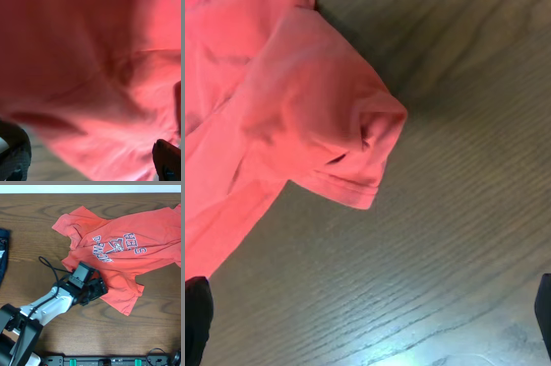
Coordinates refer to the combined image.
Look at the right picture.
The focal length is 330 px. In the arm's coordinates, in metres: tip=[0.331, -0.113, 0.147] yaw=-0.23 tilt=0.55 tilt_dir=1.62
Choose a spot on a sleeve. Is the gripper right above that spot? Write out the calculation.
Sleeve: at (344, 132)
Where the gripper would land: (406, 247)
Gap right in the picture: about -0.041 m
Gap up in the picture: about 0.082 m
Picture right, in the arm's axes = (cos(yaw), sin(yaw)) = (cos(-0.23), sin(-0.23)) = (0.974, -0.228)
Picture up, in the arm's axes = (-sin(yaw), cos(yaw)) = (0.228, 0.974)
Move = gap right * picture right + gap up * picture up = -0.041 * (0.974, -0.228) + 0.082 * (0.228, 0.974) = (-0.021, 0.089) m
Goal = tip + move = (0.331, -0.113) + (-0.021, 0.089) = (0.310, -0.024) m
Distance to move = sqrt((-0.021)^2 + 0.089^2) = 0.091 m
Lined up (within 0.02 m)? 0.091 >= 0.02, so no
